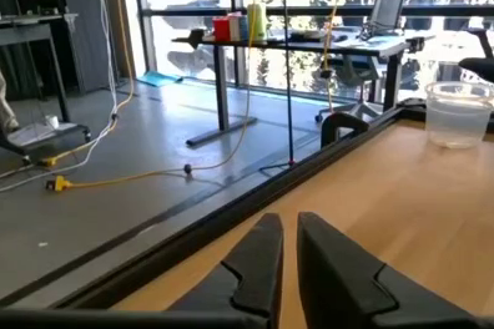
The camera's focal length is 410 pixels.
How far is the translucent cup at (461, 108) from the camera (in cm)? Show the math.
Actual span: about 10.4 cm
Edge pixels: (460, 148), (463, 83)
Apparent span = sqrt((463 - 460)^2 + (148 - 83)^2) = 65 px
Distance from the camera = focal length * actual span / apparent span = 410 * 10.4 / 65 = 65.6 cm
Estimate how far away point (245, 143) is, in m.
2.95
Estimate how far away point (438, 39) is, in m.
2.80
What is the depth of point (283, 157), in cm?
270.0
